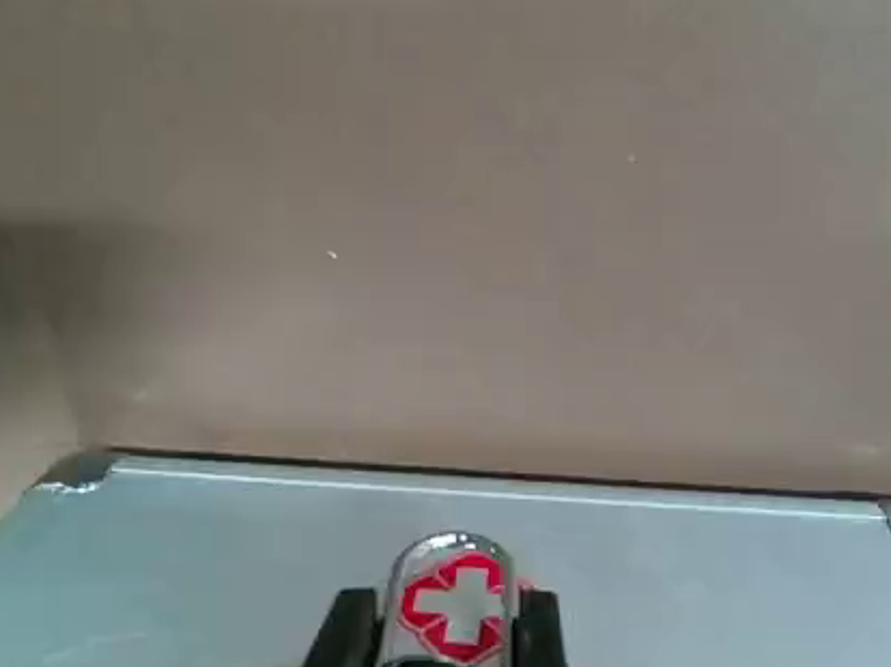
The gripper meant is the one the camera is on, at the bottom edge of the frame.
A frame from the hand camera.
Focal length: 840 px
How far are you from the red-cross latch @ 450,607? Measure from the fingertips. 0.006 metres
